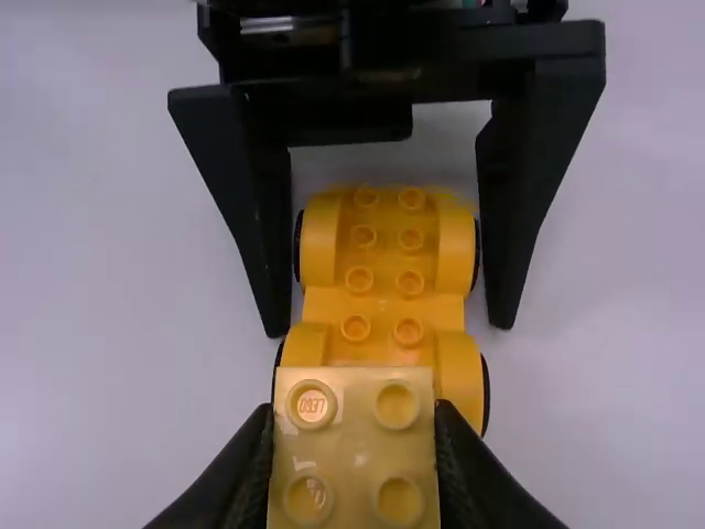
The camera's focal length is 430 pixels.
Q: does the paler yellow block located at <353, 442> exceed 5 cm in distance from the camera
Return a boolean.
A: True
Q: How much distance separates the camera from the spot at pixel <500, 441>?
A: Around 13.7 cm.
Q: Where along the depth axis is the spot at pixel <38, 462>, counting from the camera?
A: Around 13.8 cm.
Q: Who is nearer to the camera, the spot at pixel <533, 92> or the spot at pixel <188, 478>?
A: The spot at pixel <533, 92>.
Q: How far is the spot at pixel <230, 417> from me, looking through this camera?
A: Around 14.3 cm.
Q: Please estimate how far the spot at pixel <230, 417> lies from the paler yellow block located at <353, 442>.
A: Around 7.4 cm.
